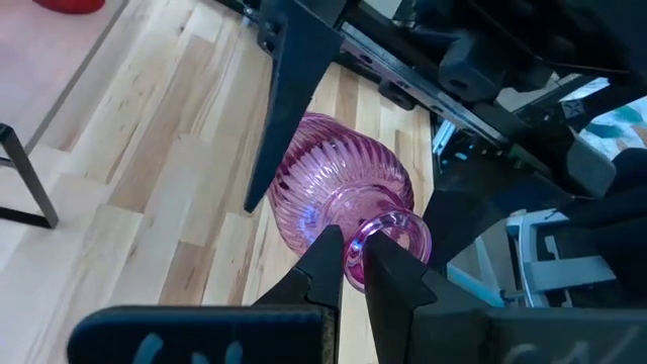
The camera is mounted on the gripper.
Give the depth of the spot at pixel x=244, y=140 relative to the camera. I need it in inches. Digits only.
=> 18.4
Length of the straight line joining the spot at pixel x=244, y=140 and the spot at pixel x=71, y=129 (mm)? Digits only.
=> 199
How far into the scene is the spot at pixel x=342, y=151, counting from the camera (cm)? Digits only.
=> 14.6
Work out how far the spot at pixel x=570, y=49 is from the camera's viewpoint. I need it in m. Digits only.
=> 0.111
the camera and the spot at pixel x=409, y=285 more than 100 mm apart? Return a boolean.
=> false
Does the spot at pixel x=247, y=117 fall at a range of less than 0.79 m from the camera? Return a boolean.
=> true
